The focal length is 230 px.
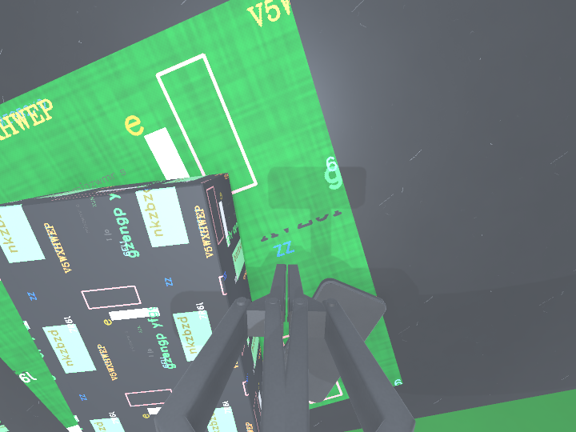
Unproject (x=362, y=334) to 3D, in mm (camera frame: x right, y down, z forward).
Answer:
(78, 124, 241)

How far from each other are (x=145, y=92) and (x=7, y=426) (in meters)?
0.444

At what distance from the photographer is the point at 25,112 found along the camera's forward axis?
0.185m

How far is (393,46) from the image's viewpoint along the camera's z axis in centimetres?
17.5

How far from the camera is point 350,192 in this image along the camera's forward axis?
206mm

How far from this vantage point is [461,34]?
17.3 cm

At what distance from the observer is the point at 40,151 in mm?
193

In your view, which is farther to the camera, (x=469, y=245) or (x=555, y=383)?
(x=555, y=383)

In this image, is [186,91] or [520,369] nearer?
[186,91]

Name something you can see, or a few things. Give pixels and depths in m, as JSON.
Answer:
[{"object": "box", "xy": [130, 295], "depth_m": 0.159}]

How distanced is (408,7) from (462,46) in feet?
0.166

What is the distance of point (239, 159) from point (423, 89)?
160 mm

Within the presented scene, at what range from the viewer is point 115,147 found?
0.633 feet

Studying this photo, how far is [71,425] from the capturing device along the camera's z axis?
0.286 metres

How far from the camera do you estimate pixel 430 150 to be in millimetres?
197

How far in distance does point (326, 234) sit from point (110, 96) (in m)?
0.214

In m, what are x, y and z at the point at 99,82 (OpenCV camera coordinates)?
(-0.147, -0.104, 0.179)

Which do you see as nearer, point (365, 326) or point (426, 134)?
point (426, 134)
